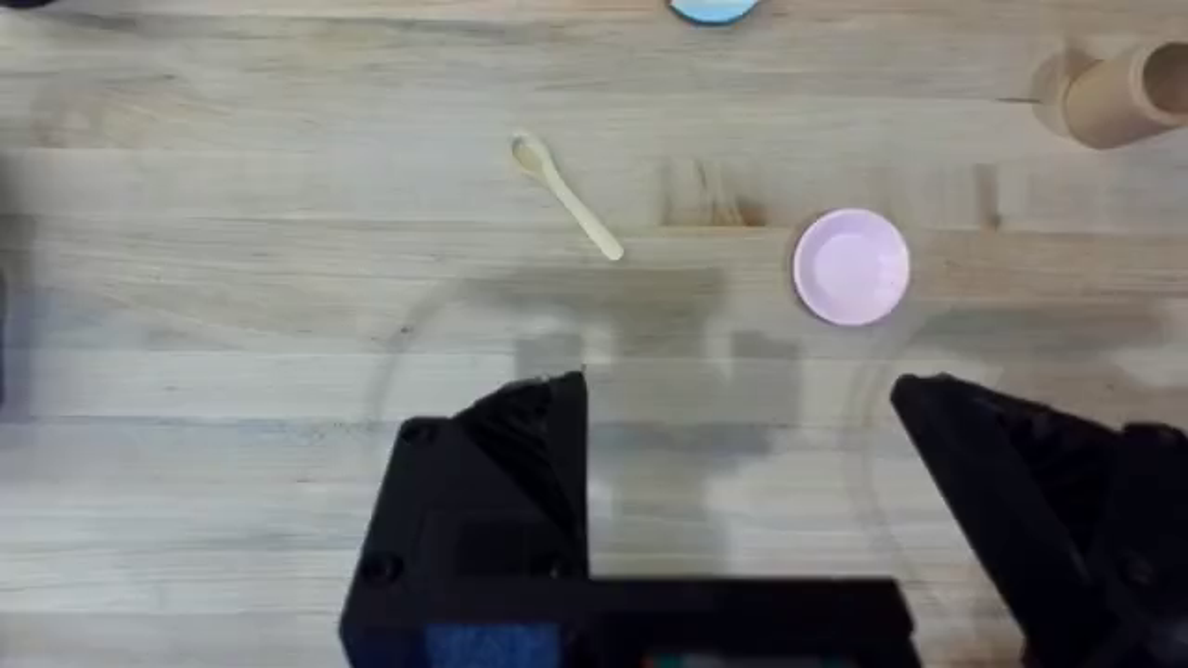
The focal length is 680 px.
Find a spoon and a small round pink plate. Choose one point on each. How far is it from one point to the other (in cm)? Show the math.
Spoon: at (529, 149), depth ≈ 46.2 cm
Small round pink plate: at (851, 258), depth ≈ 46.3 cm
Offset across the image ≈ 23.2 cm
Depth offset = 46.3 - 46.2 = 0.1 cm
Distance = √(offset across the image² + depth offset²) = √(23.2² + 0.1²) = 23.2 cm
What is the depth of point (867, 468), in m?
0.473
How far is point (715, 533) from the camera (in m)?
0.472
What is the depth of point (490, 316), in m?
0.464
